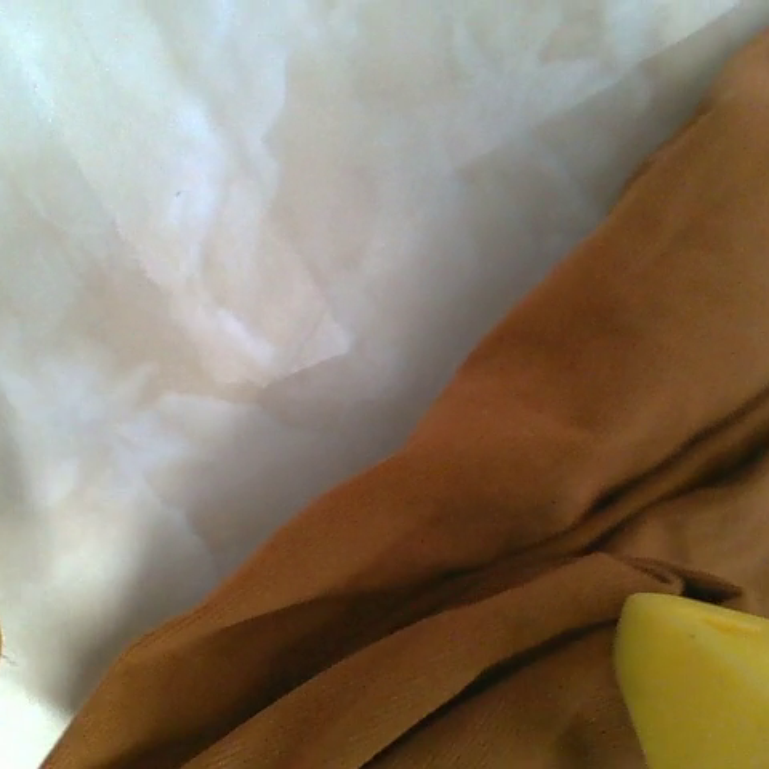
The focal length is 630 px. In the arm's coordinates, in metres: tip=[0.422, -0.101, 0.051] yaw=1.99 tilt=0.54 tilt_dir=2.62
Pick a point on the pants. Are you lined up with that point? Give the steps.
Pants: pixel (555, 481)
Where the gripper would land: (269, 577)
Gap right in the image ≈ 0.052 m
Gap up in the image ≈ 0.014 m
Image right, in the arm's axes = (cos(yaw), sin(yaw)) = (cos(1.99), sin(1.99)) = (-0.407, 0.913)
Image up, in the arm's axes = (-sin(yaw), cos(yaw)) = (-0.913, -0.407)
Move = gap right · image right + gap up · image up = 0.052 · (-0.407, 0.913) + 0.014 · (-0.913, -0.407) = (-0.034, 0.042) m
New position = tip + move = (0.422, -0.101) + (-0.034, 0.042) = (0.388, -0.059) m
Distance to move = √((-0.034)² + 0.042²) = 0.054 m
Lined up (within 0.02 m)? 0.054 ≥ 0.02, so no
